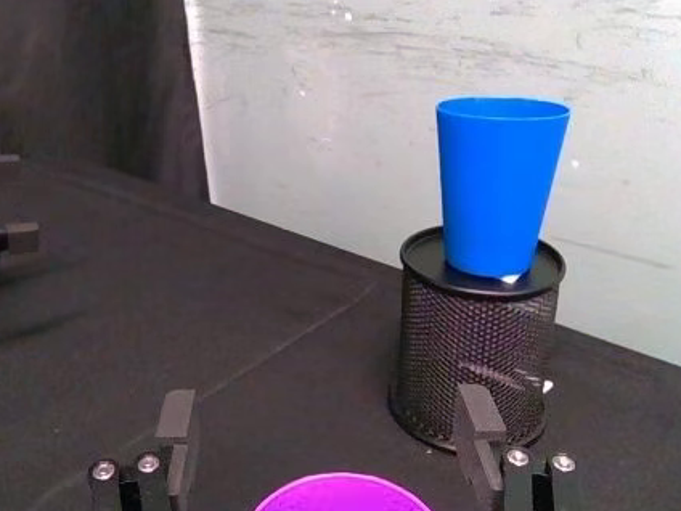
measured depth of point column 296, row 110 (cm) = 95.4
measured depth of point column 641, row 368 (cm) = 43.1
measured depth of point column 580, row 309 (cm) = 76.2
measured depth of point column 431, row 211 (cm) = 85.1
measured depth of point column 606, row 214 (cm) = 70.2
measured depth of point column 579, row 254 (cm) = 73.8
